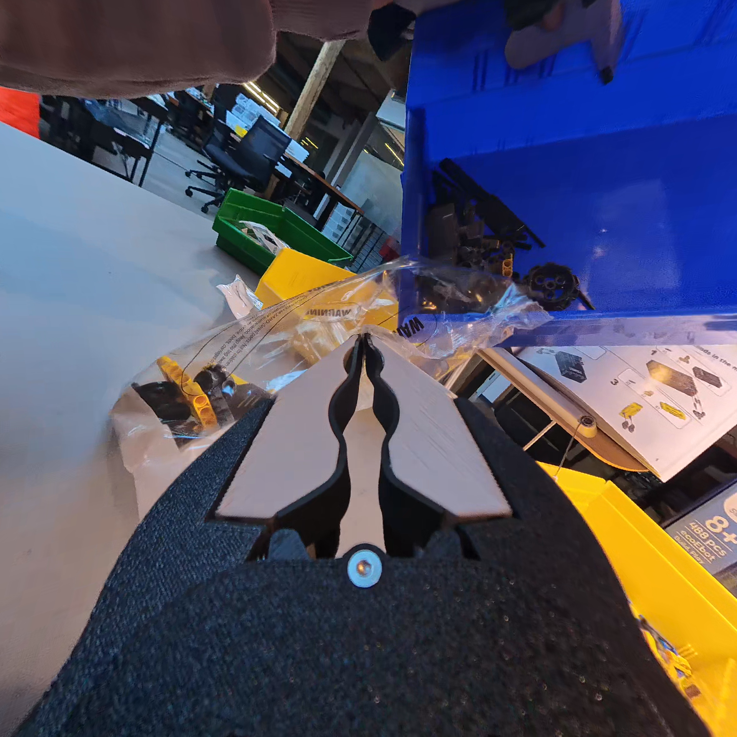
In three-dimensional space, how far apart are the spot at (438, 4) and the yellow bin at pixel (638, 566), in meters? Roughly is fine.

0.65 metres.

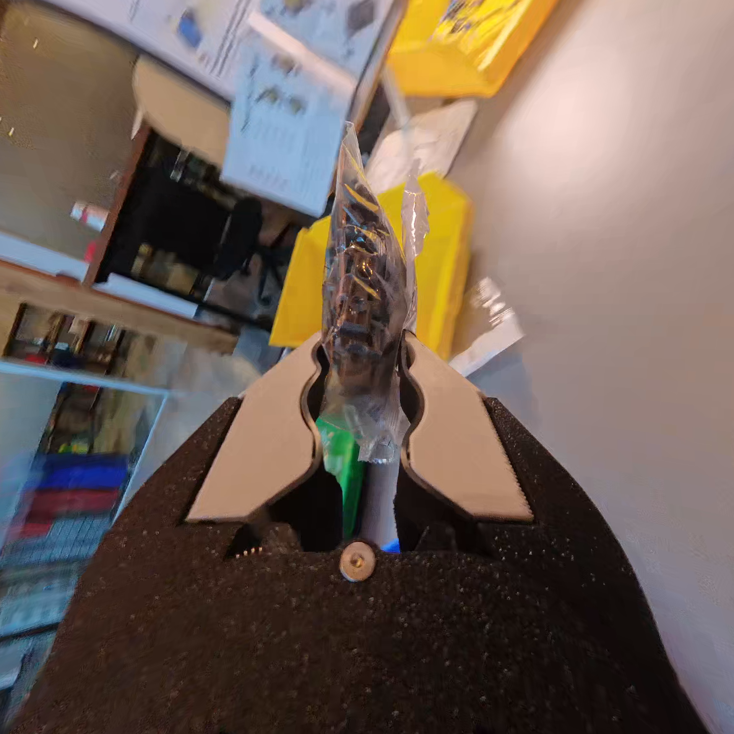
In three-dimensional space, how far apart are the spot at (324, 409) and the spot at (606, 122), in meters? Roughly is fine.

0.44 metres.

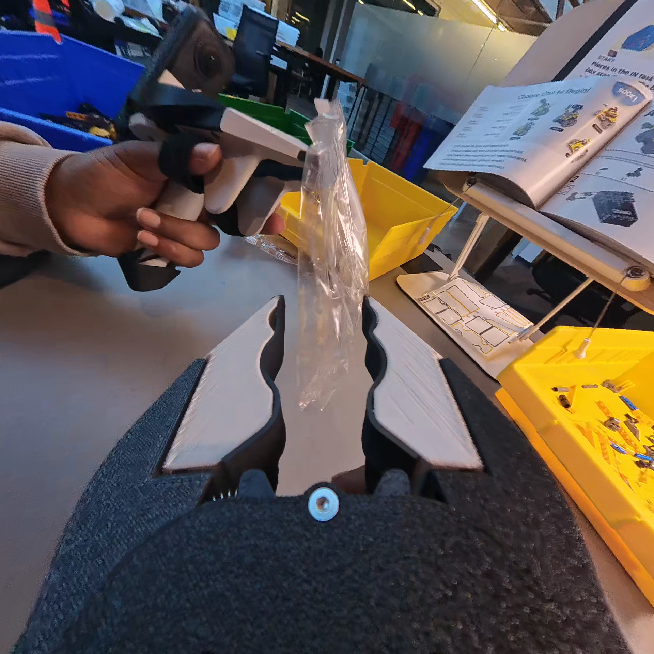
In three-dimensional space, how far apart are the open booklet at pixel (548, 134) and the printed sheet at pixel (470, 318), in meters? Roughly is fine.

0.23 metres.

